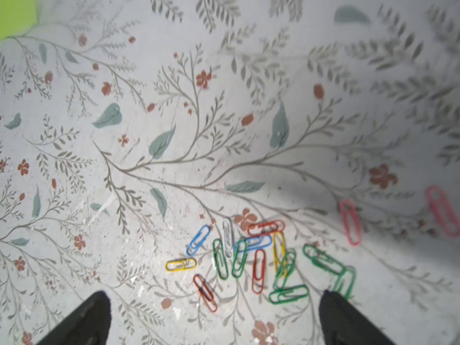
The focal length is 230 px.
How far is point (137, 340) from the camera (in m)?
0.200
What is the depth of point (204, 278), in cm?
18.1
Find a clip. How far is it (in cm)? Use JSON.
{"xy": [441, 208], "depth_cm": 13.5}
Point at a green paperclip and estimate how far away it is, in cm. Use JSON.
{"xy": [220, 262], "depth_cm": 17.6}
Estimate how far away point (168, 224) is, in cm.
19.3
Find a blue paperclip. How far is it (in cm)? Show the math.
Position in the image: (197, 243)
Endpoints: (187, 254), (209, 226)
Apparent span = sqrt((209 - 187)^2 + (254 - 226)^2) = 36 px
True span ≈ 2.8 cm
Distance = focal length * true span / apparent span = 230 * 2.8 / 36 = 17.9 cm
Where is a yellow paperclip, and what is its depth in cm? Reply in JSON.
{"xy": [188, 263], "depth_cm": 18.6}
